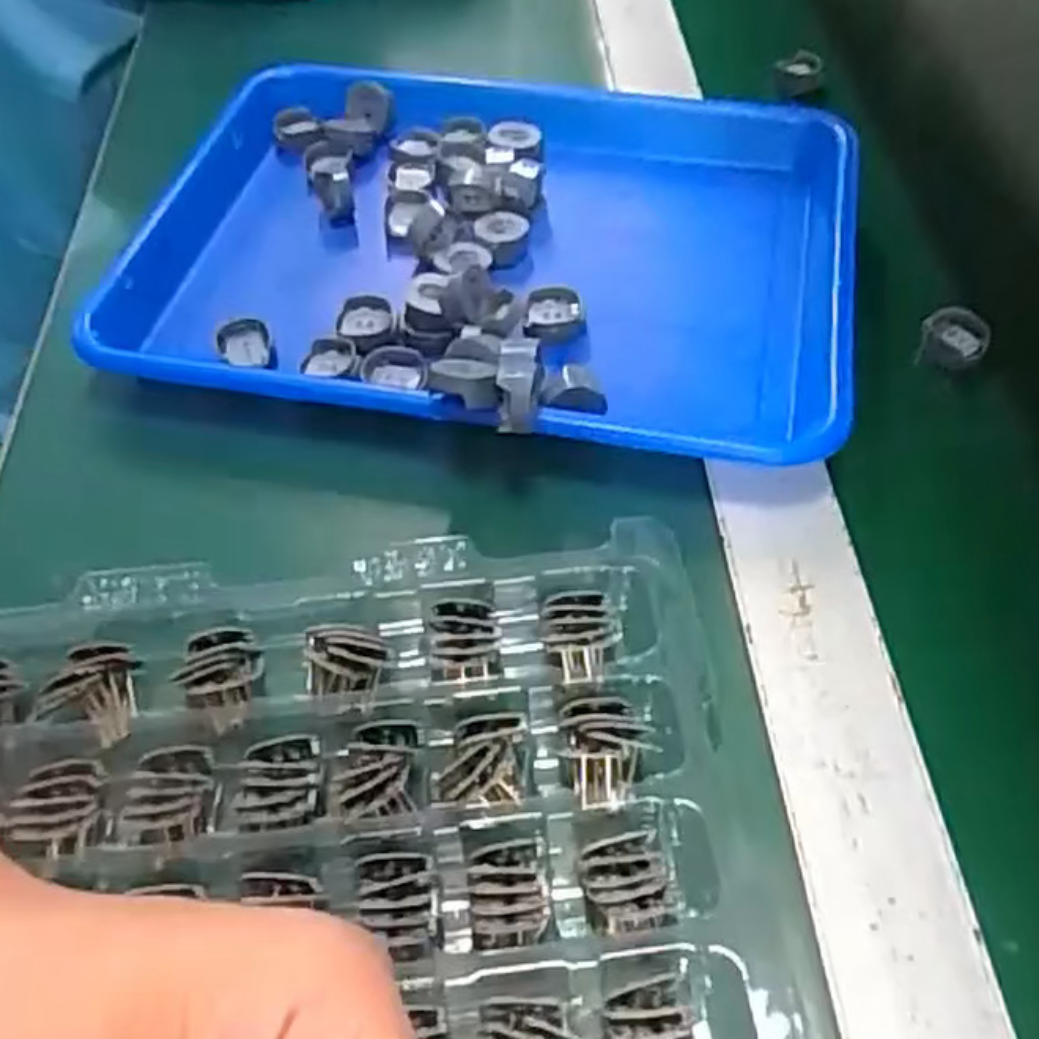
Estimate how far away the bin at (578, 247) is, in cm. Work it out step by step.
Edge pixels: (86, 303), (856, 369)
Actual size ≈ 37.2 cm
Apparent size = √((856 − 86)² + (369 − 303)²) = 773 px
Focal length ≈ 1030 px
Depth = focal length × actual size ÷ apparent size = 1030 × 37.2 ÷ 773 = 49.6 cm
